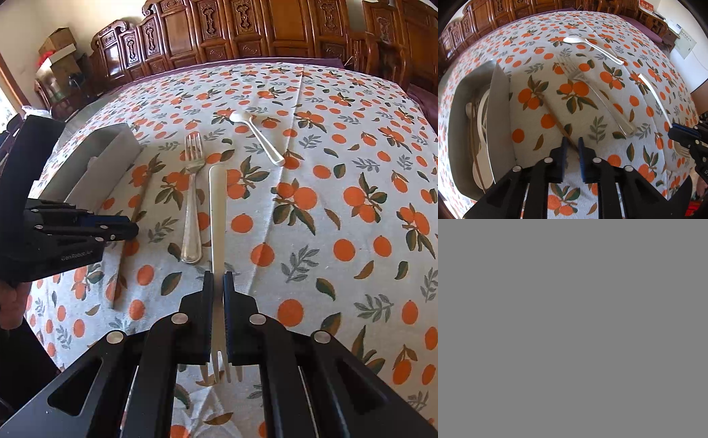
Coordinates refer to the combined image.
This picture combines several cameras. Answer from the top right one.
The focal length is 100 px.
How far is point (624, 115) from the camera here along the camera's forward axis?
0.14 metres

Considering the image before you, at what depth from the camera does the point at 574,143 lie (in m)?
0.13

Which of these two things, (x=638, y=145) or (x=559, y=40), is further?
(x=559, y=40)

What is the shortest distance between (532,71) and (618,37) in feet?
0.92

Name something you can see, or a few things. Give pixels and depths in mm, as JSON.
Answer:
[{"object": "white spoon", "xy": [593, 47], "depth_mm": 200}, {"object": "grey metal tray", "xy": [499, 108], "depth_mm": 111}, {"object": "single brown chopstick", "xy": [554, 116], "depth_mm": 141}, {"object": "metal fork", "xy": [596, 94], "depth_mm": 154}, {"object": "orange-print tablecloth", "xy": [532, 70], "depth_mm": 170}]

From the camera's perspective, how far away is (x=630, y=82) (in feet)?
0.55

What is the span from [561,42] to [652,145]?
285 mm

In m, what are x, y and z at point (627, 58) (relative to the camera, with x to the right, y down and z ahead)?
(0.129, -0.133, 0.194)

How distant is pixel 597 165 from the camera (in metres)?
0.07

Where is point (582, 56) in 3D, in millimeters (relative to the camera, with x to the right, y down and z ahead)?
(20, -116, 184)

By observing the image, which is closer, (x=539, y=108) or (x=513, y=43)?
(x=539, y=108)

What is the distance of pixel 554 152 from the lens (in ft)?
0.31

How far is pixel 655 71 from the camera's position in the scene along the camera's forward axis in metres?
0.19

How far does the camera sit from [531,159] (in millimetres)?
120

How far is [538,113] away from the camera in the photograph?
0.466 ft

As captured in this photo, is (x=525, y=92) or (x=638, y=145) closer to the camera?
(x=638, y=145)

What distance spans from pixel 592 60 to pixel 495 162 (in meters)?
0.22

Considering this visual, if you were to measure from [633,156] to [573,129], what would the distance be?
0.10 metres
